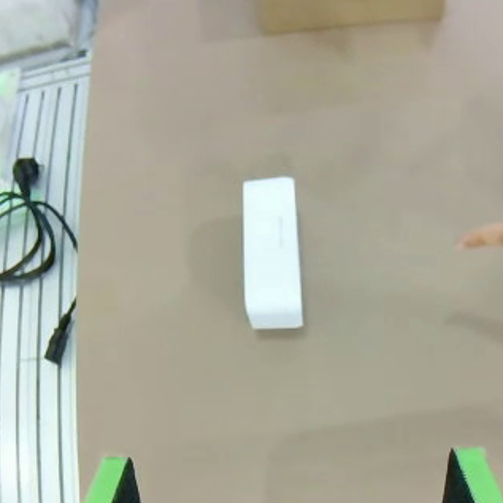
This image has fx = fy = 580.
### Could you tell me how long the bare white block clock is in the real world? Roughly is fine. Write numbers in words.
fourteen centimetres

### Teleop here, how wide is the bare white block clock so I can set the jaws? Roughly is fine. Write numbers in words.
five centimetres

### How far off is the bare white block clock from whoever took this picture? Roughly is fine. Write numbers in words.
fifty centimetres

